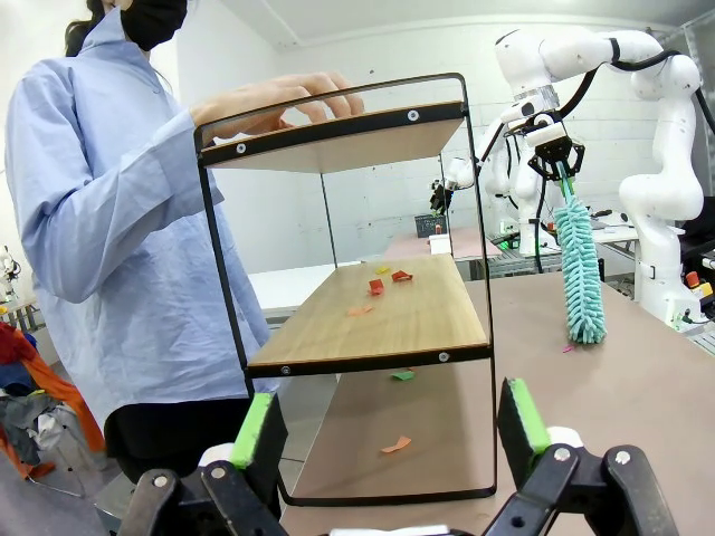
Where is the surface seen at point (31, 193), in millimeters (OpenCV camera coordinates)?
(-342, -84, 320)

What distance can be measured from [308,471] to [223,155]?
0.339m

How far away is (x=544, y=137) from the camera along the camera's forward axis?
0.648m

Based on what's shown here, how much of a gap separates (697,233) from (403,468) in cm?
211.6

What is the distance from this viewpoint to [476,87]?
319.3 centimetres

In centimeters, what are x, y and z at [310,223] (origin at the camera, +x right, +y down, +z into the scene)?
(-42.8, -44.8, 359.8)

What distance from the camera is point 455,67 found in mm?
3178

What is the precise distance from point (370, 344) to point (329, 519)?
178 millimetres

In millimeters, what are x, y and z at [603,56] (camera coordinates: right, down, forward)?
(486, -429, 611)

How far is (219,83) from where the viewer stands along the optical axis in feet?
7.149

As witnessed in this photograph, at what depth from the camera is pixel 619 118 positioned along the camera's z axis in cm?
303.4

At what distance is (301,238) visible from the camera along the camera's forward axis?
11.385ft

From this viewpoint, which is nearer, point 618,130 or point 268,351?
point 268,351

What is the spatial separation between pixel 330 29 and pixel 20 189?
135.42 inches

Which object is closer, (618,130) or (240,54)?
(240,54)

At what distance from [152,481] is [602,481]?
0.385ft

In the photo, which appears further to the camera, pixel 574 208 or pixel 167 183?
pixel 574 208

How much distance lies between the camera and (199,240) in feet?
1.761

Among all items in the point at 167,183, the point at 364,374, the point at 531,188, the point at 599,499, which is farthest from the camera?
the point at 531,188

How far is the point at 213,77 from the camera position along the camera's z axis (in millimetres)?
2101

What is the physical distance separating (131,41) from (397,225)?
3.126 m

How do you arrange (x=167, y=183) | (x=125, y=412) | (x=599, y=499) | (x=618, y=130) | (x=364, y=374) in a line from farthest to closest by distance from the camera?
(x=618, y=130) > (x=364, y=374) > (x=125, y=412) > (x=167, y=183) > (x=599, y=499)

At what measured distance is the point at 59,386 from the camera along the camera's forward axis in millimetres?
1479
